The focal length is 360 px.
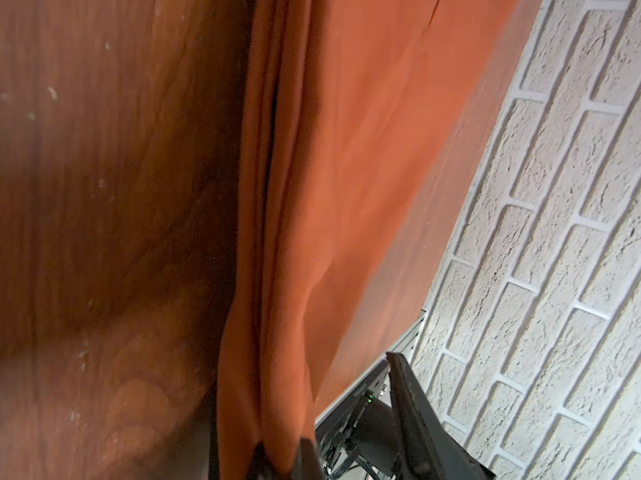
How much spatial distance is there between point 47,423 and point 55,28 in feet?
0.323

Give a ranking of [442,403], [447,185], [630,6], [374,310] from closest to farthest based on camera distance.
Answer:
1. [374,310]
2. [447,185]
3. [630,6]
4. [442,403]

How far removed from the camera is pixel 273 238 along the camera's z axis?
94 millimetres

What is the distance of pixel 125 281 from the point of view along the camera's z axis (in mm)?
102

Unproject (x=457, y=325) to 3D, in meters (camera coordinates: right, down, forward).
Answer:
(0.243, 0.146, 0.669)

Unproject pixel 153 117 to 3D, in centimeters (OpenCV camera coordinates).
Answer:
(-4.5, -3.1, 9.2)

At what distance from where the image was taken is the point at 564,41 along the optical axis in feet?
1.826

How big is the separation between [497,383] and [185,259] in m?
0.673

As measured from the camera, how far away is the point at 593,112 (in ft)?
1.810

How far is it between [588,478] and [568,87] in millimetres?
563

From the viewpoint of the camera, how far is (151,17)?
8.3cm

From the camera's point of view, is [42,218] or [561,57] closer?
[42,218]

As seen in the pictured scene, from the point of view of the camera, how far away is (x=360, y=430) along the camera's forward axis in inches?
15.55

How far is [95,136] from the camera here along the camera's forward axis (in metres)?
0.081

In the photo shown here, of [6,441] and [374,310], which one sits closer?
[6,441]

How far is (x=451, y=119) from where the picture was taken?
340mm

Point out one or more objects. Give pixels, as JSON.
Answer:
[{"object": "rust-orange skirt", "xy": [363, 142]}]

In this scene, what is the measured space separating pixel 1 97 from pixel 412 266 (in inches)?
16.88
